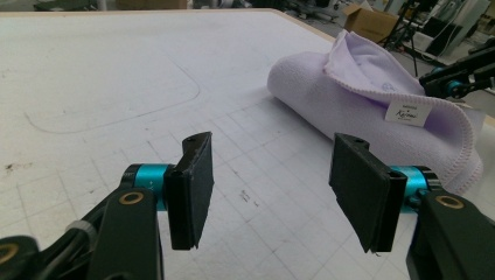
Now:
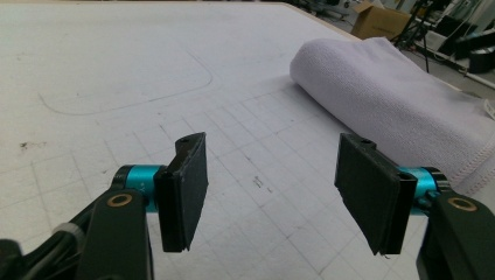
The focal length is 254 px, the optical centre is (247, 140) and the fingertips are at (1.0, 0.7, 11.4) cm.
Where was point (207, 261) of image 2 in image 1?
[194, 279]
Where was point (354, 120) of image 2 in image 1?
[338, 129]
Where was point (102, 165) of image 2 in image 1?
[89, 184]
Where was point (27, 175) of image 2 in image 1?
[12, 198]
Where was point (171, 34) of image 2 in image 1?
[158, 45]
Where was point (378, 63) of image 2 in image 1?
[366, 66]
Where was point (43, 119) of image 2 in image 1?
[29, 139]
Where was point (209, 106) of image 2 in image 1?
[197, 120]
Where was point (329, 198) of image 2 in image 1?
[315, 210]
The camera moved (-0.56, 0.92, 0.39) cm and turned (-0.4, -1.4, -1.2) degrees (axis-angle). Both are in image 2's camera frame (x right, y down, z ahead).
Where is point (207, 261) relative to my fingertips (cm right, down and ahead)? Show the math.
In image 1: (194, 279)
Lens distortion: small
With the camera's turn undone = (194, 279) rotated by (0.4, 1.4, 1.2) degrees = (198, 275)
Parallax in y = 275 − 261 = 14 px
Pixels from centre = 275 − 140 = 135 px
Depth = (focal length × move down − pixels from centre × move ahead) / parallax = (254 × 0.92 − 135 × 0.39) / 14 = (233.68 − 52.65) / 14 = 181.03 / 14 = 12.9 cm
Right of the camera = (x − centre x) × depth / focal length = (207 − 247) × 12.9 / 254 = -2.0 cm
Down from the camera = (y − centre y) × depth / focal length = (261 − 140) × 12.9 / 254 = 6.1 cm
From the fingertips = (right, down, depth) − fingertips = (-2.0, 6.1, 12.9) − (1.0, 0.7, 11.4) = (-3.0, 5.4, 1.5) cm
Between the fingers? no
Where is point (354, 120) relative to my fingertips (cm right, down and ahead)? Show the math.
In image 1: (338, 129)
Lens distortion: small
With the camera's turn undone = (338, 129) rotated by (0.4, 1.4, 1.2) degrees = (345, 129)
Parallax in x = 345 − 354 = -9 px, too small to triangulate
Depth by eye ≈ 22.4 cm
Right of the camera = (x − centre x) × depth / focal length = (354 − 247) × 22.4 / 254 = 9.4 cm
Down from the camera = (y − centre y) × depth / focal length = (120 − 140) × 22.4 / 254 = -1.8 cm
From the fingertips = (right, down, depth) − fingertips = (9.4, -1.8, 22.4) − (1.0, 0.7, 11.4) = (8.4, -2.5, 11.0) cm
Between the fingers? no
